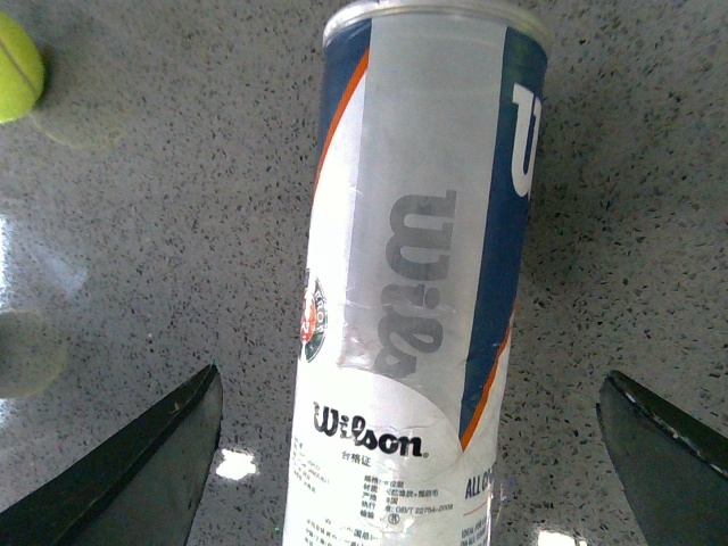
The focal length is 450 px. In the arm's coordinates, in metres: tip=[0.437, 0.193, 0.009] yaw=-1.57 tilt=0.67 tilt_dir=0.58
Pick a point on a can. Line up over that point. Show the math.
Can: pixel (414, 286)
Where the gripper would land: (426, 365)
Offset right in the image ~ -0.002 m
Offset up in the image ~ 0.021 m
Image right, in the arm's axes = (cos(yaw), sin(yaw)) = (cos(-1.57), sin(-1.57)) = (0.001, -1.000)
Image up, in the arm's axes = (-sin(yaw), cos(yaw)) = (1.000, 0.001)
Move = offset right * image right + offset up * image up = -0.002 * (0.001, -1.000) + 0.021 * (1.000, 0.001) = (0.021, 0.002) m
Target = tip + move = (0.437, 0.193) + (0.021, 0.002) = (0.458, 0.195) m
Length of the move = sqrt(0.021**2 + 0.002**2) = 0.021 m
Already lined up (within 0.02 m)? 0.021 >= 0.02, so no
